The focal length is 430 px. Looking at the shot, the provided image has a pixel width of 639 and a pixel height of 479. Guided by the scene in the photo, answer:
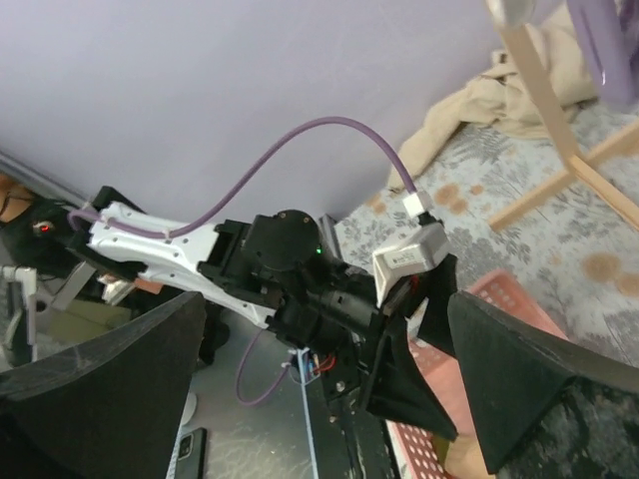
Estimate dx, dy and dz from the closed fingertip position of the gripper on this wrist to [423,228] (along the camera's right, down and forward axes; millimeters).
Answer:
(79, -29, 188)

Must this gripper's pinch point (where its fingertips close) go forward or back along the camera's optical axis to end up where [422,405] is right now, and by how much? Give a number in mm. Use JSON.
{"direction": "forward", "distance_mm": 200}

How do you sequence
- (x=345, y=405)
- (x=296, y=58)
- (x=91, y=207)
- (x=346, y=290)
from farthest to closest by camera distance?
(x=296, y=58), (x=345, y=405), (x=91, y=207), (x=346, y=290)

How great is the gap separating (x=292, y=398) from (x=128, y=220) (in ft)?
1.341

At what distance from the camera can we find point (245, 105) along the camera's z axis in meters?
0.762

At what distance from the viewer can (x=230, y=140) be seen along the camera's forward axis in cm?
80.3

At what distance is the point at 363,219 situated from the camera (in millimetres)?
847

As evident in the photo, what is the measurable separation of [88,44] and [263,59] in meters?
0.264

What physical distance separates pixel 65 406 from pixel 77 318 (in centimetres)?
284.3

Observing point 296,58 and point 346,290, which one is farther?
point 296,58

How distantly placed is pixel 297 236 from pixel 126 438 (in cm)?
27.0

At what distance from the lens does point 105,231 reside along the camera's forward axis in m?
0.510

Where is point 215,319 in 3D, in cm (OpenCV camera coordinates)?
(-23.5, 18.2, 97.8)

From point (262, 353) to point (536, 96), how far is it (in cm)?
64.4

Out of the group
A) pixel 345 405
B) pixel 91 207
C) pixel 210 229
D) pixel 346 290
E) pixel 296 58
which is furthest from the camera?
pixel 296 58

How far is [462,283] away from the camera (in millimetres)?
620

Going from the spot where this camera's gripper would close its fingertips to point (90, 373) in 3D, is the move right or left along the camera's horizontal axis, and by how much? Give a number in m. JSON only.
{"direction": "left", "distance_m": 0.044}

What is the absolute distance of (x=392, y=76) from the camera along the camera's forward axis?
76.2cm

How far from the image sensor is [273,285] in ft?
1.373

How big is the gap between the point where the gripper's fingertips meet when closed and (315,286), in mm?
236

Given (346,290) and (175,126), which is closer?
(346,290)

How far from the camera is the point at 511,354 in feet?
0.310

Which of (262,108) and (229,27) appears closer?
(229,27)

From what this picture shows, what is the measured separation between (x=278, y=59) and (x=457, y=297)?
0.671 metres

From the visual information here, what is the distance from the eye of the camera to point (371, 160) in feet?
2.868

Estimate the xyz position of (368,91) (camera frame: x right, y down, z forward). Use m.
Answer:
(0.089, -0.266, 0.775)

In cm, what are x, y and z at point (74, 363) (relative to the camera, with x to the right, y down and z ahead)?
(-4.6, 2.4, 8.2)
